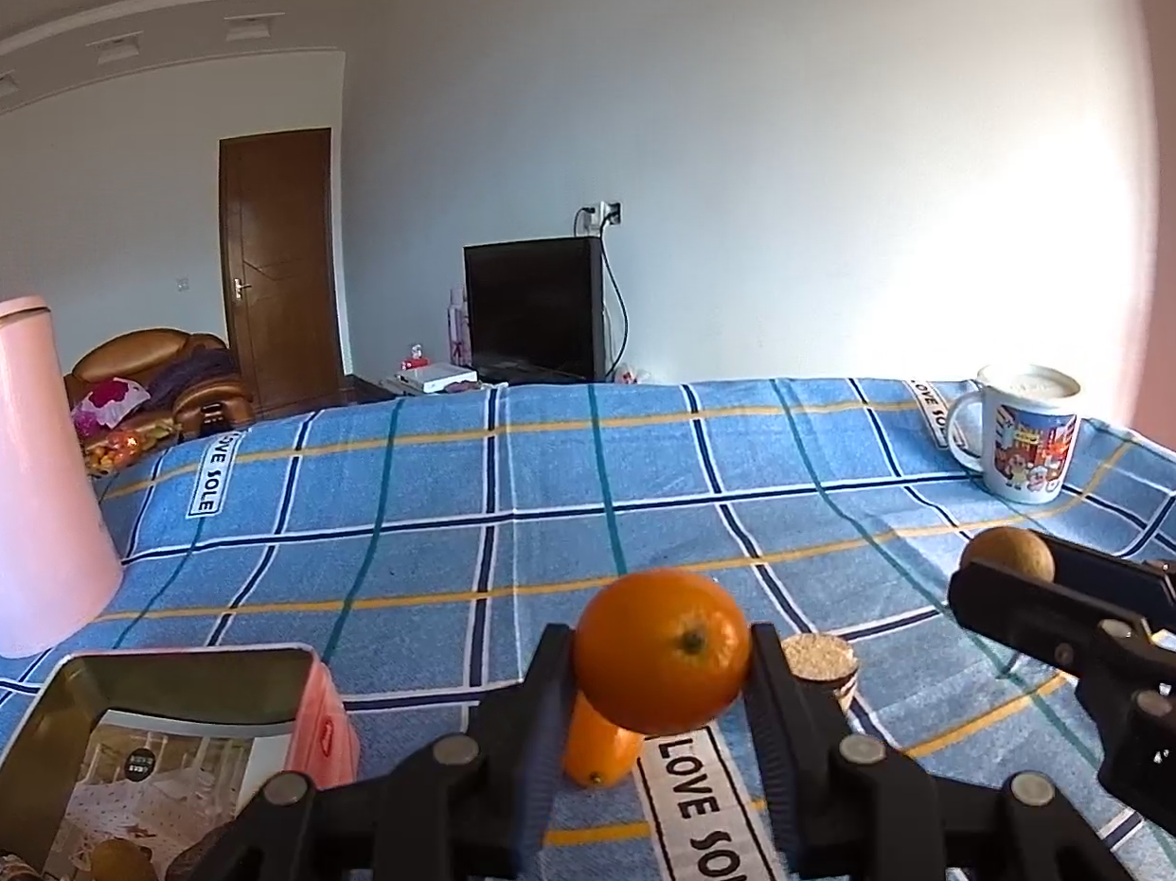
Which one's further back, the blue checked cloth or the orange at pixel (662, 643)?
The blue checked cloth
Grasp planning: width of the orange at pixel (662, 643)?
About 32 mm
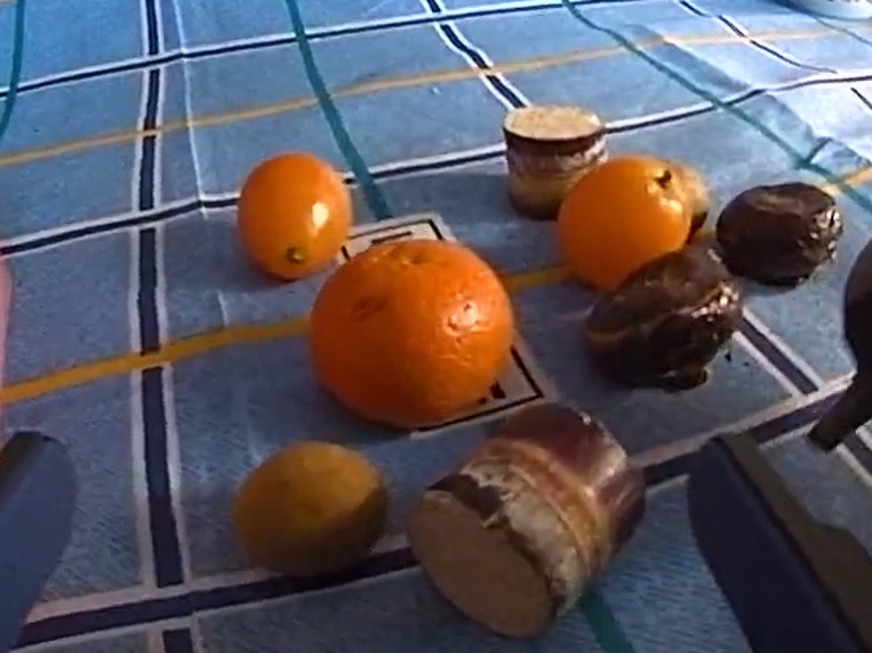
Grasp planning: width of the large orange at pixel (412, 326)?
About 45 mm
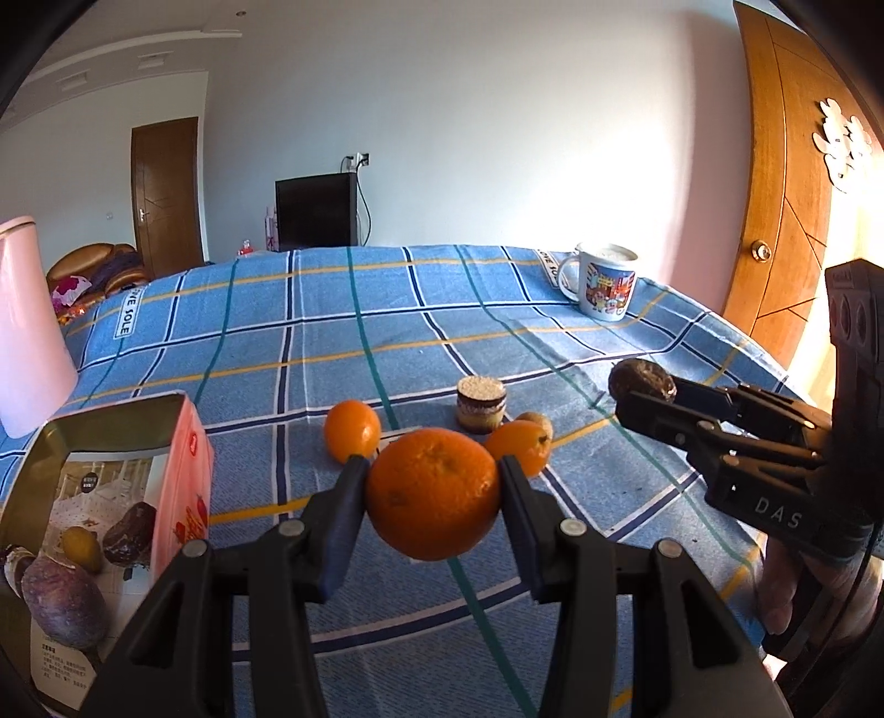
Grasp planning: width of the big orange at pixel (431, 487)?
About 42 mm
